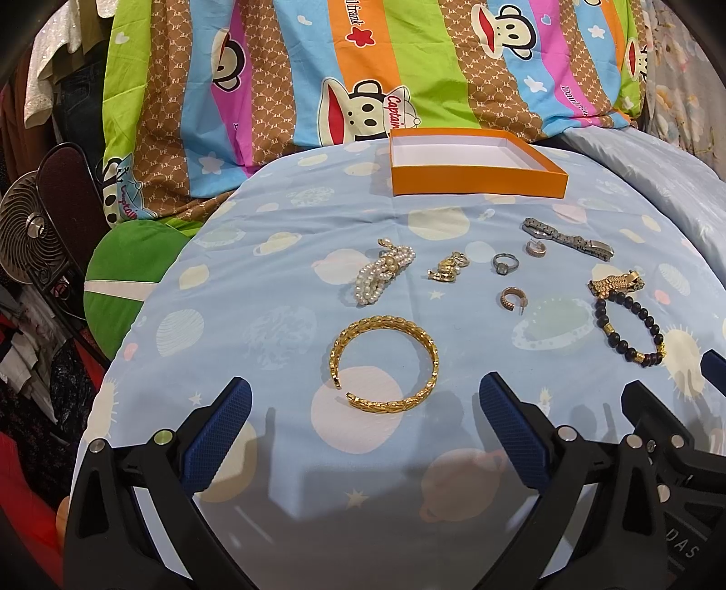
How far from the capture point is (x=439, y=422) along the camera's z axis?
12.1 centimetres

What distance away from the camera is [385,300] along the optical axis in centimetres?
18.3

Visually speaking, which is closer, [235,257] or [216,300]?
[216,300]

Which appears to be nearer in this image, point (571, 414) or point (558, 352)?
point (571, 414)

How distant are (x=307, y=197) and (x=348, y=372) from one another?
23.7 centimetres

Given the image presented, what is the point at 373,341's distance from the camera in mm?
161

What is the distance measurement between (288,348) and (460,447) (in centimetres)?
11.2

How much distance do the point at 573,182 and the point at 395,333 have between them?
0.350m

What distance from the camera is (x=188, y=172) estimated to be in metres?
0.488

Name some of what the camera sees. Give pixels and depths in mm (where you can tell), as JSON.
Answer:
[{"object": "silver watch band", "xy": [567, 239]}, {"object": "orange box", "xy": [477, 179], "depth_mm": 261}, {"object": "gold bangle", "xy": [385, 363]}, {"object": "pearl bracelet", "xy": [385, 272]}, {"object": "fan", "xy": [32, 238]}, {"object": "striped blanket", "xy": [318, 68], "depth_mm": 445}]

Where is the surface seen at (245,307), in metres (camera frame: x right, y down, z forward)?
(-0.088, 0.010, 0.196)

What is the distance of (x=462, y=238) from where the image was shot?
216mm

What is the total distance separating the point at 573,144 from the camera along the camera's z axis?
40.9 cm

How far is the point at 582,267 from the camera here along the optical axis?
174 mm

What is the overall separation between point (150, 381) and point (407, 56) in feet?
2.380

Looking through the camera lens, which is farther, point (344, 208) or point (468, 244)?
point (344, 208)

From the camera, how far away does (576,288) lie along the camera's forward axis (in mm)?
160

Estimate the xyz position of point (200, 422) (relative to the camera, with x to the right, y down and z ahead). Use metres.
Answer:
(-0.054, 0.042, 0.074)
